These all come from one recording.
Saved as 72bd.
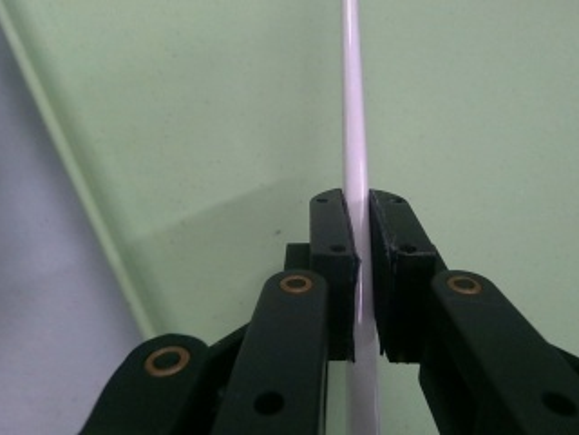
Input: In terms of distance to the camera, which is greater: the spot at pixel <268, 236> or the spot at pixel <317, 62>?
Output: The spot at pixel <317, 62>.
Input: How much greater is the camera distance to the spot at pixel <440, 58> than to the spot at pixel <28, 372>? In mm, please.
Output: Approx. 68 millimetres.
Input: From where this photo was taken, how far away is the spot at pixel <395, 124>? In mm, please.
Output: Approx. 153 millimetres.
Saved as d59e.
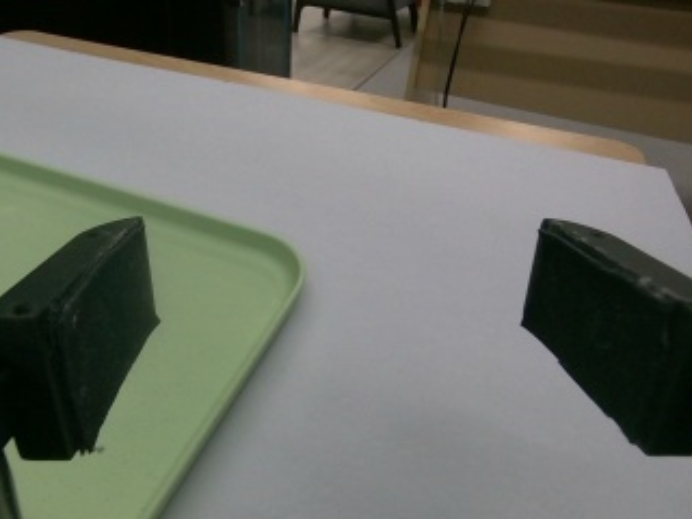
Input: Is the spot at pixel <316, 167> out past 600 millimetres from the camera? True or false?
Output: False.
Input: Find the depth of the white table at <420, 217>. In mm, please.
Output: Approx. 305 millimetres.
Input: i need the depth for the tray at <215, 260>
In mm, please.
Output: Approx. 249 millimetres.
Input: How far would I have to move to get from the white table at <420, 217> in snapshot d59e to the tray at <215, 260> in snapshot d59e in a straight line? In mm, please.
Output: Approx. 133 millimetres.
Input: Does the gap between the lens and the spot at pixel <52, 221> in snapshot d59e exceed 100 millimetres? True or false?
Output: True.
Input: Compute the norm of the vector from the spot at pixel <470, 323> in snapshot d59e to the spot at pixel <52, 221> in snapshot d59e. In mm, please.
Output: Approx. 235 millimetres.
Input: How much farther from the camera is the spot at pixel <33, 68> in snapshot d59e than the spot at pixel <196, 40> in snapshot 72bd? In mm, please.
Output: 318 millimetres.
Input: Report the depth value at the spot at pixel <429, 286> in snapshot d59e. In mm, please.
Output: Approx. 252 millimetres.
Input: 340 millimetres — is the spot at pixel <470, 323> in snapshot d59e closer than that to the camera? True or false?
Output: True.
